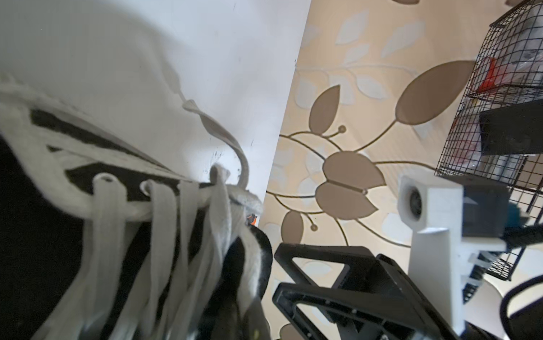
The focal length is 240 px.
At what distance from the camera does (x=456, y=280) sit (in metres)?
0.164

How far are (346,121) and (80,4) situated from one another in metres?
0.540

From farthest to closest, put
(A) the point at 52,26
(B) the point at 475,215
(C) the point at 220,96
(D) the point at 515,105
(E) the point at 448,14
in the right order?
1. (E) the point at 448,14
2. (D) the point at 515,105
3. (C) the point at 220,96
4. (B) the point at 475,215
5. (A) the point at 52,26

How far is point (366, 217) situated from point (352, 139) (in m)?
0.169

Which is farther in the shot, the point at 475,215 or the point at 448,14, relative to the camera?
the point at 448,14

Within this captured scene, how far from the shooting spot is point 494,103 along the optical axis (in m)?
0.416

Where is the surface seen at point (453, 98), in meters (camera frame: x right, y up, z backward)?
(0.347, 0.129, -0.513)

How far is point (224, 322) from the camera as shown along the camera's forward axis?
0.075 m

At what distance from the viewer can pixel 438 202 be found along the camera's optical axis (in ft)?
0.562

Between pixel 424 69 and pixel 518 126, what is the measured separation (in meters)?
0.190

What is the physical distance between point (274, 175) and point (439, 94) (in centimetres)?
36.9

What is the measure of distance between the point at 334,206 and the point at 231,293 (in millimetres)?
540

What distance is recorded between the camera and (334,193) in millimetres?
591

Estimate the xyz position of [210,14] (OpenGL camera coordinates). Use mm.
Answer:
(-46, 109, -176)

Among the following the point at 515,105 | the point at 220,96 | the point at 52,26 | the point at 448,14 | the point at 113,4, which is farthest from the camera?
the point at 448,14

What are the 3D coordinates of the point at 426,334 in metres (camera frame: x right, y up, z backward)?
(0.091, -0.091, -0.156)

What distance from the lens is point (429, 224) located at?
0.565ft

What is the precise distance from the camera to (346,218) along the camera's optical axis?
1.941ft

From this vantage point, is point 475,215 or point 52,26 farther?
point 475,215

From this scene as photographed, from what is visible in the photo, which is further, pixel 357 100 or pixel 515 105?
pixel 357 100

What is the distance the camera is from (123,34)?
0.343ft

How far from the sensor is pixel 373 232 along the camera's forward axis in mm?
580

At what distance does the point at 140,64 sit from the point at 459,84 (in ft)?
1.915
